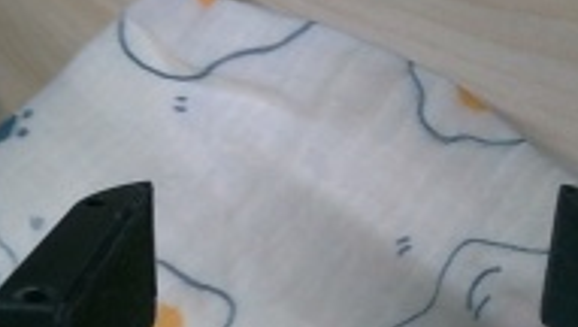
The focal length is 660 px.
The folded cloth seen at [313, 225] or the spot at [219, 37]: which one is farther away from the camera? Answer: the spot at [219, 37]
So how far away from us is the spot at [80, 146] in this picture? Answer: 7.2 in
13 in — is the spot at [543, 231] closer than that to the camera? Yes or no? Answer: yes
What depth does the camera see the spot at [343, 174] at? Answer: 6.2 in
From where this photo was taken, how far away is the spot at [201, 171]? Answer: 6.5 in
